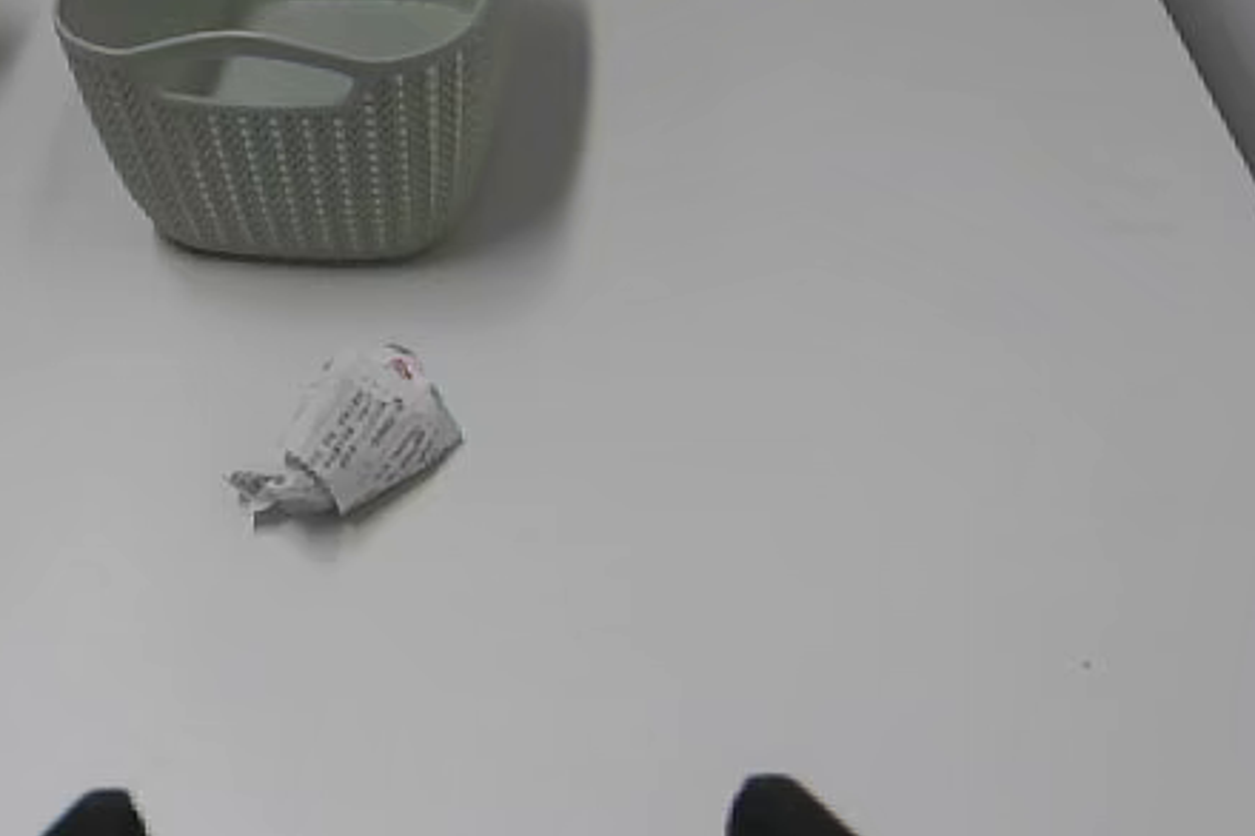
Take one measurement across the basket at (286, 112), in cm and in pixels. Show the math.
Physical size ≈ 13.7 cm
Edges: (92, 115), (494, 115)
Apparent size = 494 − 92 = 402 px
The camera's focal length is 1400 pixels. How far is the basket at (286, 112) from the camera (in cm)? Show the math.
Distance = focal length × physical size ÷ apparent size = 1400 × 13.7 ÷ 402 = 47.7 cm
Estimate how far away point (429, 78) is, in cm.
44.7
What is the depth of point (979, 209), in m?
0.512
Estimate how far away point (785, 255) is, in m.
0.502
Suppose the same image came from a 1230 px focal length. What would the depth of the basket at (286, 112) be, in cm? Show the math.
Distance = focal length × physical size ÷ apparent size = 1230 × 13.7 ÷ 402 = 41.9 cm
